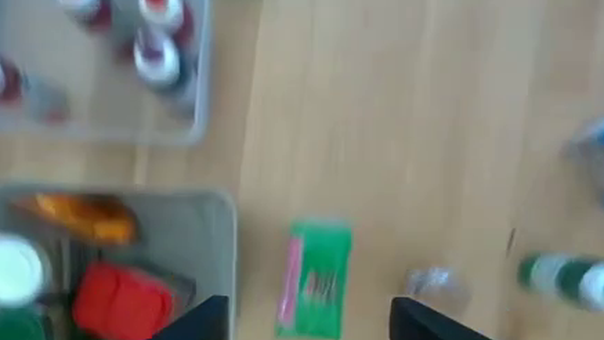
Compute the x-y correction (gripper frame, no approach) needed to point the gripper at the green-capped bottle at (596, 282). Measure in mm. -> Right 203 millimetres; down 70 millimetres.
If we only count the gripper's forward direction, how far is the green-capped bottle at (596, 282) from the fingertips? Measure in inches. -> 6.5 inches.
